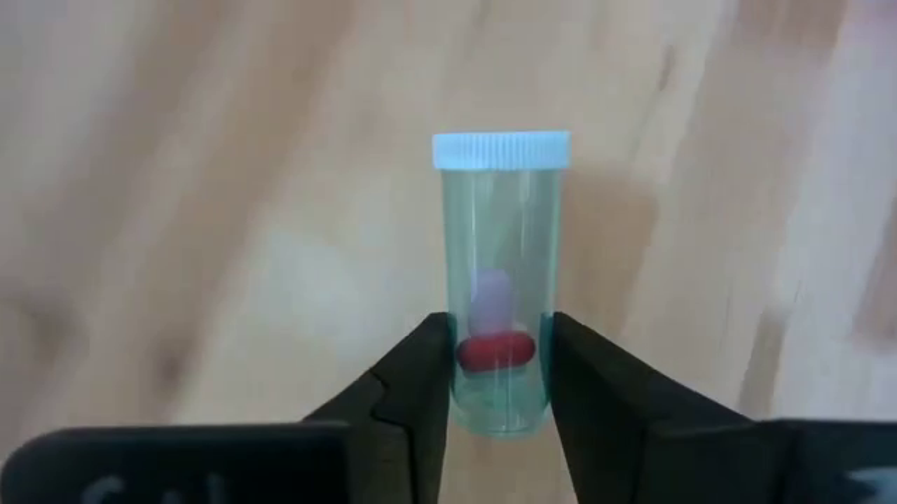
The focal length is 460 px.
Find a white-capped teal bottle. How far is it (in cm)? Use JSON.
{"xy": [499, 167], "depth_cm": 8.4}
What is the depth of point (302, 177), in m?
0.166
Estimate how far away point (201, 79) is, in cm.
17.4
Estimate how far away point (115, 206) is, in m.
0.166
